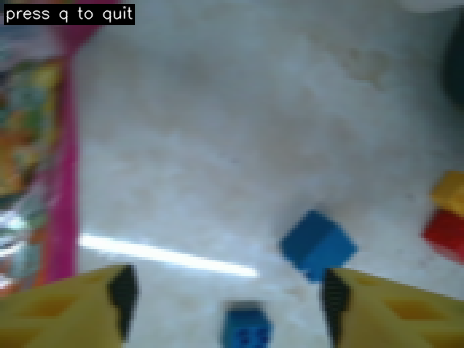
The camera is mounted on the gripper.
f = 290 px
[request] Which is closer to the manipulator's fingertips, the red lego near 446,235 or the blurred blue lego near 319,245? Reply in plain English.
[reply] Checking the red lego near 446,235 against the blurred blue lego near 319,245, the one nearer my gripper is the blurred blue lego.
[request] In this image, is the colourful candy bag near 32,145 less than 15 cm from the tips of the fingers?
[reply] Yep.
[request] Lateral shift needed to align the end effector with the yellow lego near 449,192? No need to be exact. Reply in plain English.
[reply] Lining my fingers up with the yellow lego near 449,192 takes a sideways move of 20 cm right.
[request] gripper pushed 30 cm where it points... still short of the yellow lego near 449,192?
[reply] Nope.
